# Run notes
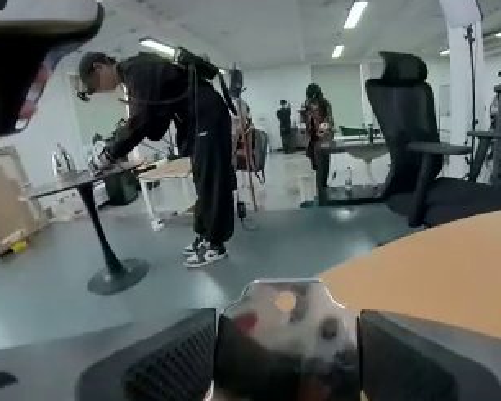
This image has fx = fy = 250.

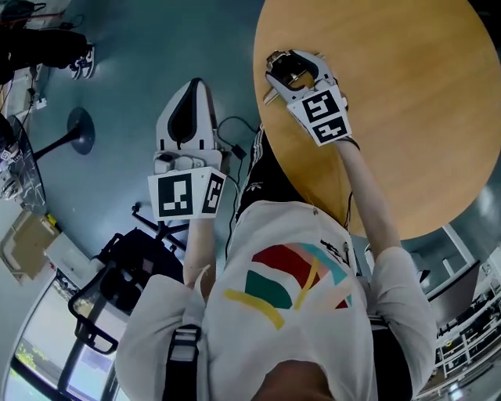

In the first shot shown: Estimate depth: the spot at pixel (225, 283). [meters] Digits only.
1.55
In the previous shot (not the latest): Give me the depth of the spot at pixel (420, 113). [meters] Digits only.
1.13
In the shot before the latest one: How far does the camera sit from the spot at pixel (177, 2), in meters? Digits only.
2.68
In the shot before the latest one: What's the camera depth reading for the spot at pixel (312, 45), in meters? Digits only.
4.68
